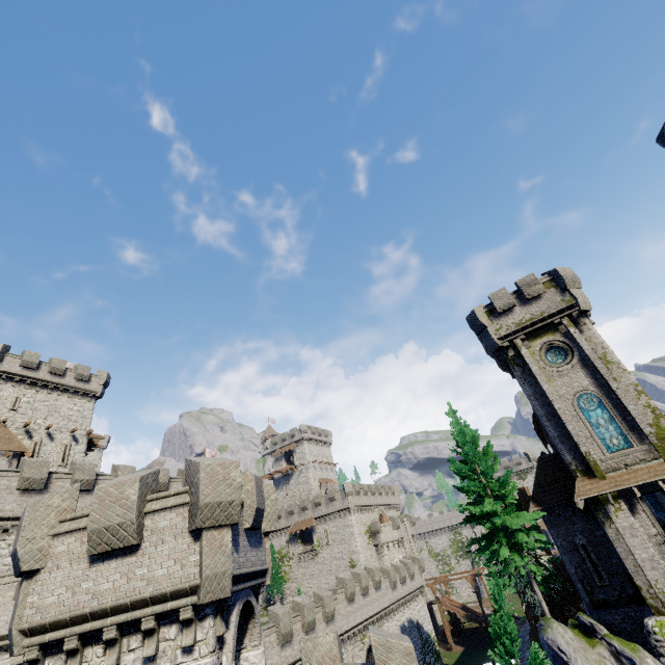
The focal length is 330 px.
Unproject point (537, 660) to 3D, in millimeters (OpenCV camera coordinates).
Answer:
(7021, 11215, 11375)

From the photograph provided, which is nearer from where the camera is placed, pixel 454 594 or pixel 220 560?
pixel 220 560

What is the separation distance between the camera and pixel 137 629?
902 cm

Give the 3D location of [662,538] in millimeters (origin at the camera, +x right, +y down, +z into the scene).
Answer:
(17565, 10981, 17703)

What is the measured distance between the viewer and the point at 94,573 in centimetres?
938

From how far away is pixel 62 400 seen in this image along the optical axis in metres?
37.2

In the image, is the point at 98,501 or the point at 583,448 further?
the point at 583,448

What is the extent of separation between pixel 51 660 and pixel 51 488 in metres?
18.6

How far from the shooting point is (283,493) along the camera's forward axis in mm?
69688

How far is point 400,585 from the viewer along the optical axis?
4169 centimetres

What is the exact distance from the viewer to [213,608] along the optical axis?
9312 millimetres

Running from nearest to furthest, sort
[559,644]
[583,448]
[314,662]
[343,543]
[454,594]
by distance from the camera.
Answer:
[314,662], [559,644], [583,448], [343,543], [454,594]

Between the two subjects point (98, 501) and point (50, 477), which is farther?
point (50, 477)

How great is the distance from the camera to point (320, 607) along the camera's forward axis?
29609mm

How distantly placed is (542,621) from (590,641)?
209 centimetres

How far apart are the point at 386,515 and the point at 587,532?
46.4 meters

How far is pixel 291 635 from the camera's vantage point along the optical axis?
2545cm

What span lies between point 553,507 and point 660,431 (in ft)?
26.9

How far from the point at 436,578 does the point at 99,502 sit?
208ft

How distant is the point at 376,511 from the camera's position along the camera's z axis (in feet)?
200

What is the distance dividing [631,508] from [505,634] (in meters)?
12.8

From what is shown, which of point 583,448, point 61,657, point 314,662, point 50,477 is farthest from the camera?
point 50,477

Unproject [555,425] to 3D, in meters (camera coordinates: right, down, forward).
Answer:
(14.90, 6.22, 22.23)
